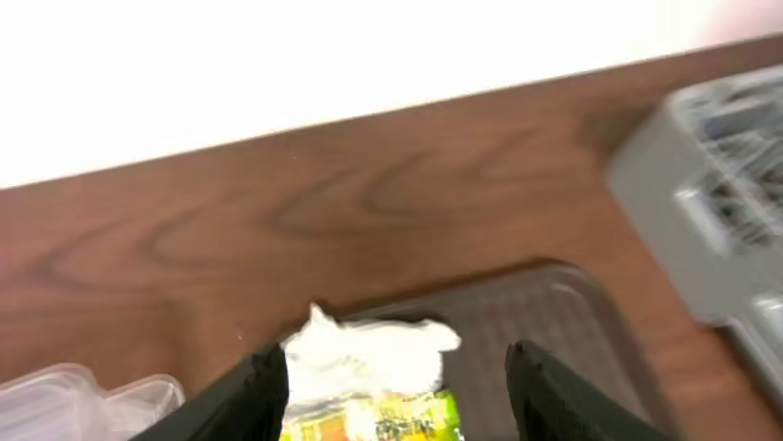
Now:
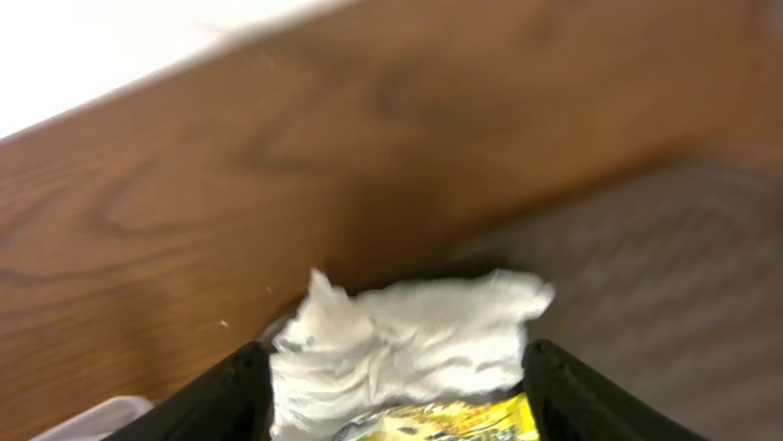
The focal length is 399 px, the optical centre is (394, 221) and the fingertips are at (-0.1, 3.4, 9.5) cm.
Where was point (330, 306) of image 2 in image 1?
[324, 327]
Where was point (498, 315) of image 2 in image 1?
[426, 346]
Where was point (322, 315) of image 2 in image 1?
[318, 332]
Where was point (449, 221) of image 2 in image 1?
[402, 283]
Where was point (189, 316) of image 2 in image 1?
[211, 328]
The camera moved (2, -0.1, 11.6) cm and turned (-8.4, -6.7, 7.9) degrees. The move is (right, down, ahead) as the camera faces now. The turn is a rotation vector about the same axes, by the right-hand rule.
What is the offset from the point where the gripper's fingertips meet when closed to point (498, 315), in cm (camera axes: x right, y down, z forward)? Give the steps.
Same point in image 1: (426, 346)
Lens distortion: small
Without the rotation = (426, 346) rotated by (8.4, 6.7, -7.9) degrees = (484, 277)
Parallax in y = 277 − 315 = -38 px
Pixels from centre = 277 − 221 = 56 px
Depth = (focal length × move down − pixels from centre × move ahead) ÷ parallax = (399 × (-0.1) − 56 × 11.6) ÷ (-38) = (-39.9 − 649.6) ÷ (-38) = -689.5 ÷ (-38) = 18.1 cm
Right of the camera = (x − centre x) × depth ÷ focal length = (498 − 394) × 18.1 ÷ 399 = 4.7 cm
Down from the camera = (y − centre y) × depth ÷ focal length = (315 − 221) × 18.1 ÷ 399 = 4.3 cm
Offset = (right, down, depth) − fingertips = (4.7, 4.3, 18.1) − (-0.1, 3.4, 9.5) = (4.8, 0.9, 8.6) cm
Is that point where the fingertips would close? no
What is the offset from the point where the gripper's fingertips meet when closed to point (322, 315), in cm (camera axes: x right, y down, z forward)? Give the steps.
Same point in image 1: (318, 332)
Lens distortion: small
Without the rotation = (318, 332) rotated by (8.4, 6.7, -7.9) degrees = (378, 276)
Parallax in x = 378 − 322 = 56 px
Pixels from centre = 378 − 394 = -16 px
Depth = (focal length × move right − pixels from centre × move ahead) ÷ parallax = (399 × 2 − (-16) × 11.6) ÷ 56 = (798 − (-185.6)) ÷ 56 = 983.6 ÷ 56 = 17.6 cm
Right of the camera = (x − centre x) × depth ÷ focal length = (322 − 394) × 17.6 ÷ 399 = -3.2 cm
Down from the camera = (y − centre y) × depth ÷ focal length = (315 − 221) × 17.6 ÷ 399 = 4.1 cm
Offset = (right, down, depth) − fingertips = (-3.2, 4.1, 17.6) − (-0.1, 3.4, 9.5) = (-3.1, 0.7, 8.1) cm
Is that point where the fingertips would close? no
